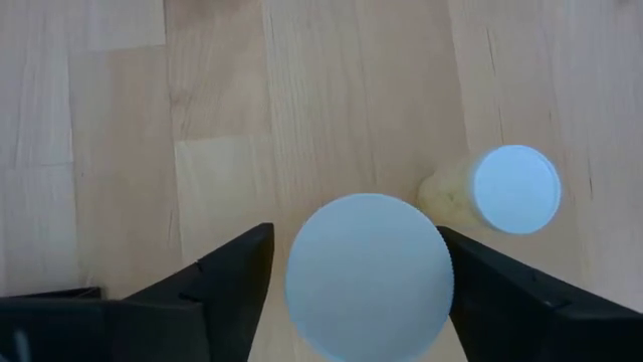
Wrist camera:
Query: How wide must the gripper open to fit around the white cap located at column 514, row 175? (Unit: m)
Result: 0.026 m
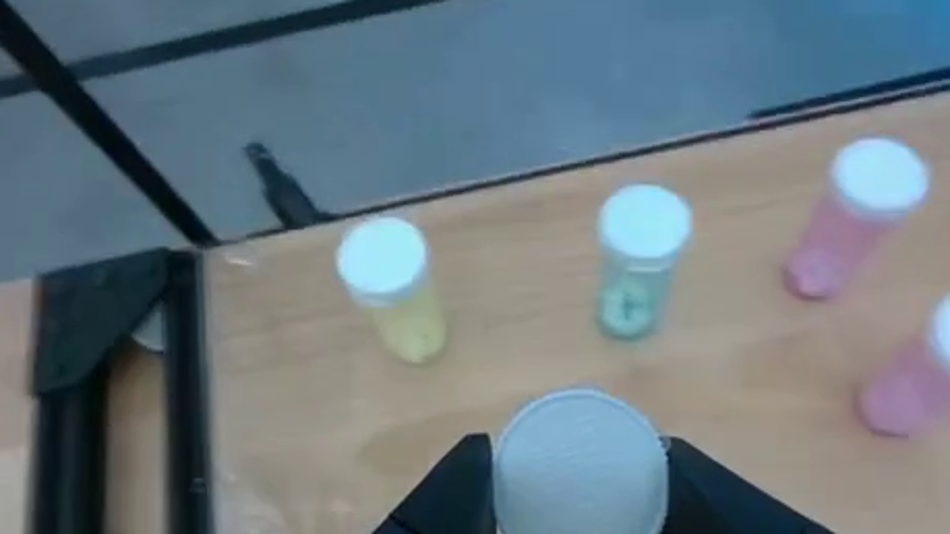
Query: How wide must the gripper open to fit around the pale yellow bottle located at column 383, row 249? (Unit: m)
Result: 0.023 m
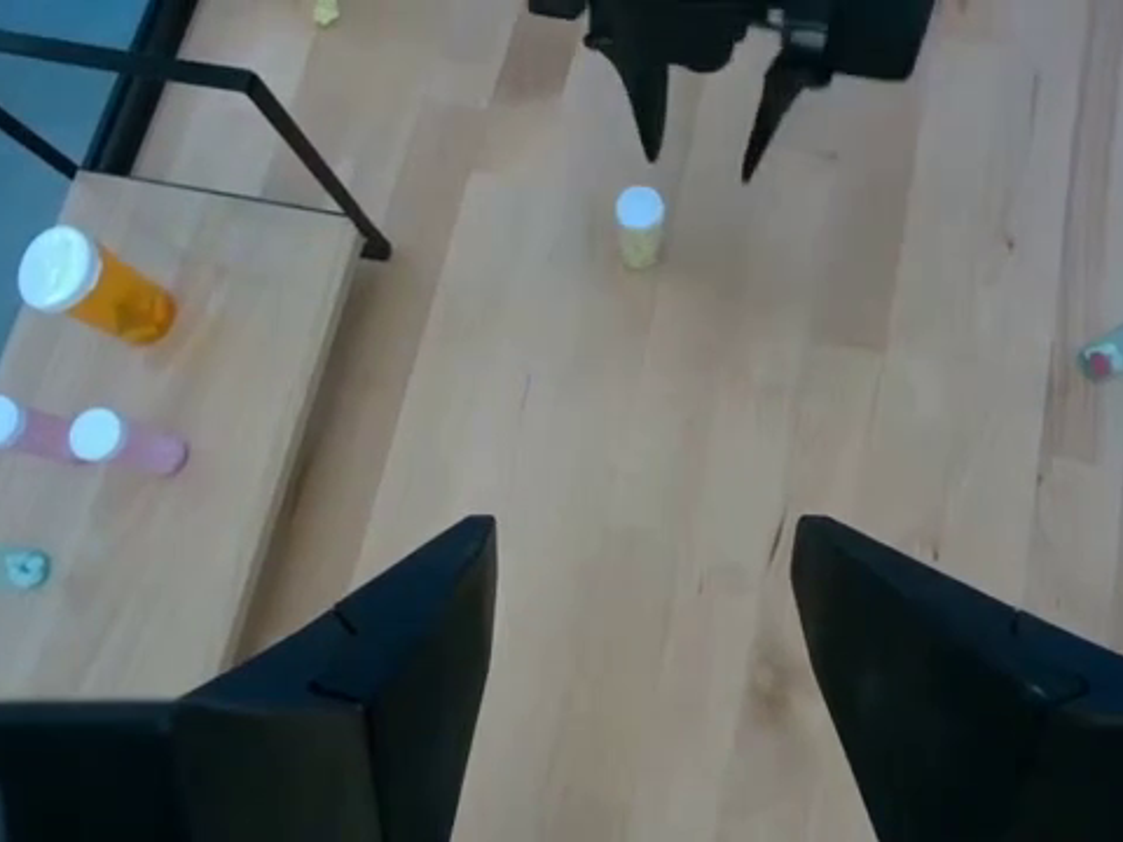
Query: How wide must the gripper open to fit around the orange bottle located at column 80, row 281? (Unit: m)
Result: 0.038 m
